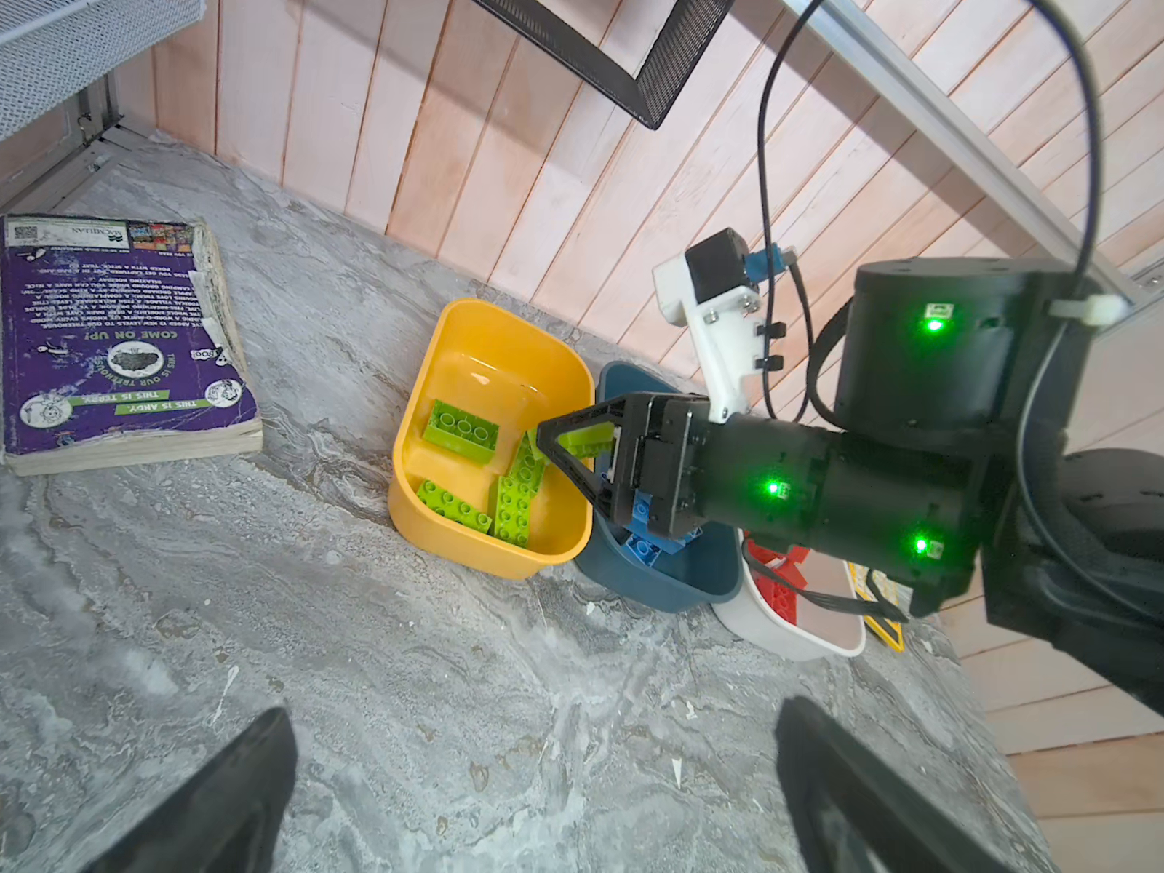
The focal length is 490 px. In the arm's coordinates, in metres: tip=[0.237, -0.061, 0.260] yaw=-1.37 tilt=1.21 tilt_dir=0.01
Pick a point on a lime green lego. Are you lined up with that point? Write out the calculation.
Lime green lego: pixel (455, 428)
Spot straight below the gripper: (323, 838)
Error right in the picture ≈ 0.040 m
Error up in the picture ≈ 0.276 m
Picture right, in the arm's axes = (cos(yaw), sin(yaw)) = (cos(-1.37), sin(-1.37)) = (0.199, -0.980)
Picture up, in the arm's axes = (-sin(yaw), cos(yaw)) = (0.980, 0.199)
Move = error right · picture right + error up · picture up = 0.040 · (0.199, -0.980) + 0.276 · (0.980, 0.199) = (0.278, 0.016) m
Goal = tip + move = (0.237, -0.061) + (0.278, 0.016) = (0.515, -0.045) m
Length of the move = √(0.278² + 0.016²) = 0.278 m
Lined up (within 0.02 m)? 0.278 ≥ 0.02, so no
